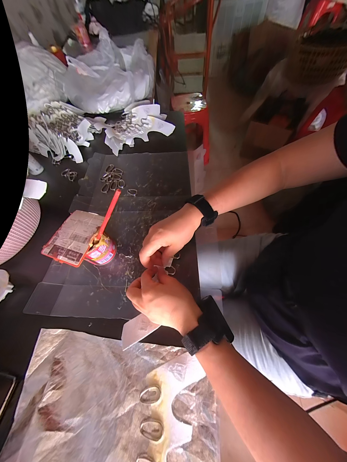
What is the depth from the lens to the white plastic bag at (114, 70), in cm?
56.6
